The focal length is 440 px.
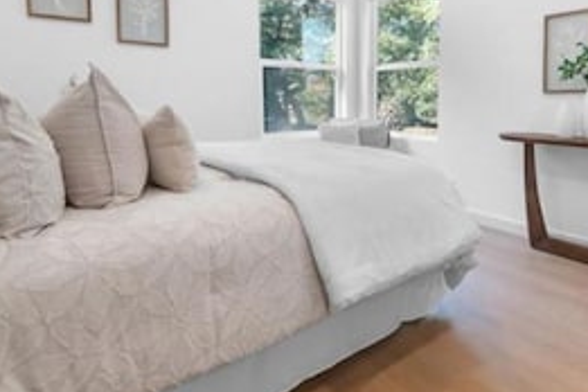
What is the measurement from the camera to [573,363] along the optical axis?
5.61 feet

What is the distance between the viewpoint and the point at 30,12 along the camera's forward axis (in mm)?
2971

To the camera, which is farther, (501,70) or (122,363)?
(501,70)

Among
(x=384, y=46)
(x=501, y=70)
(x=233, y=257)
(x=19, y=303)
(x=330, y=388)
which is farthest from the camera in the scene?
(x=384, y=46)

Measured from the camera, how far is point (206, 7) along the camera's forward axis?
138 inches

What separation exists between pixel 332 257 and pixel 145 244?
58cm

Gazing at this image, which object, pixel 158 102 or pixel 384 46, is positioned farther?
pixel 384 46

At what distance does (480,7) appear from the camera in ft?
10.0

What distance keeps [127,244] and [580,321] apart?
196 cm

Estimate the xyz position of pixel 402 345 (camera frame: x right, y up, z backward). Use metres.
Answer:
(0.50, -0.61, -1.96)

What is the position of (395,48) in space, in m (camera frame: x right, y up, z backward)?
(1.05, 1.48, -4.02)

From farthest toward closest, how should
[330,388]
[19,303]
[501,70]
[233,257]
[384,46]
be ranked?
[384,46] → [501,70] → [330,388] → [233,257] → [19,303]

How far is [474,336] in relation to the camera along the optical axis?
1.95m

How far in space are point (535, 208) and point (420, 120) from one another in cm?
145

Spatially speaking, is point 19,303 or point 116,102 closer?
point 19,303

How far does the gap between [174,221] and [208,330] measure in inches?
12.4

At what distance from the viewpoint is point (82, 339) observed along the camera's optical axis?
1208 mm

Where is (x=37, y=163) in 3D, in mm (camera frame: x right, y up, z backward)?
(-652, 116, -1334)

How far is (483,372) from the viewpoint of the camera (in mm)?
1729

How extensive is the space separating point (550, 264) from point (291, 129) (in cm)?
255

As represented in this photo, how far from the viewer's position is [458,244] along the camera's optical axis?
6.25ft

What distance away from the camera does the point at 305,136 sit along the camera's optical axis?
424 cm

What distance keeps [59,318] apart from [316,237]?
0.71 meters
